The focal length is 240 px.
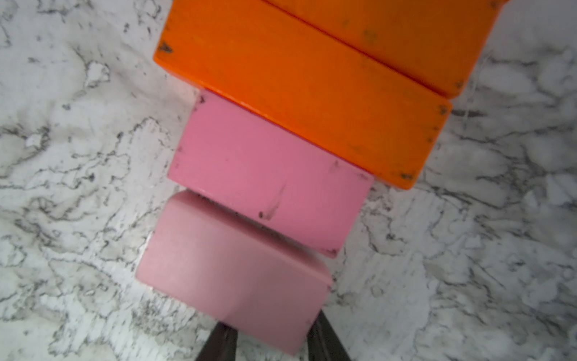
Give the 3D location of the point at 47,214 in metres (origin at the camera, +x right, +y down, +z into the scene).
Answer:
(-0.092, 0.012, 0.087)

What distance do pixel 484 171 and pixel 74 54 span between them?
155mm

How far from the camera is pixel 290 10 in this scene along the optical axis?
73 millimetres

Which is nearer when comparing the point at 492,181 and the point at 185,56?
the point at 185,56

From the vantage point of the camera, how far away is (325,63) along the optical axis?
75 millimetres

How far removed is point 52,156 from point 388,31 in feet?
0.40

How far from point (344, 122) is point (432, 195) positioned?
4.7 cm

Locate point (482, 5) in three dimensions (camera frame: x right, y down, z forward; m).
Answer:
(0.057, -0.048, 0.077)

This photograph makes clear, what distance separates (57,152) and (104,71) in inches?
1.31

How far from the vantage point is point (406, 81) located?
7.7cm

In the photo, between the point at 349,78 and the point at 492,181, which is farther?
the point at 492,181

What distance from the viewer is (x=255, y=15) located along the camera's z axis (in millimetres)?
73

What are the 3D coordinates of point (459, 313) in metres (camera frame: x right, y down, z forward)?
(0.068, 0.050, 0.099)

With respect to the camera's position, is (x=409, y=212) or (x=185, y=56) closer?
(x=185, y=56)

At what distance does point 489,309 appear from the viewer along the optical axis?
0.10 m

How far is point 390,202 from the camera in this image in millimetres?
95

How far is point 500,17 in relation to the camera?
0.09 metres

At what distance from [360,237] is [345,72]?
0.182ft

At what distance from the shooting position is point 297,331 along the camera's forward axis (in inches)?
3.13

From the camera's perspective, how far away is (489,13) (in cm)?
7.7

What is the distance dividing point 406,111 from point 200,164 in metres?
0.07
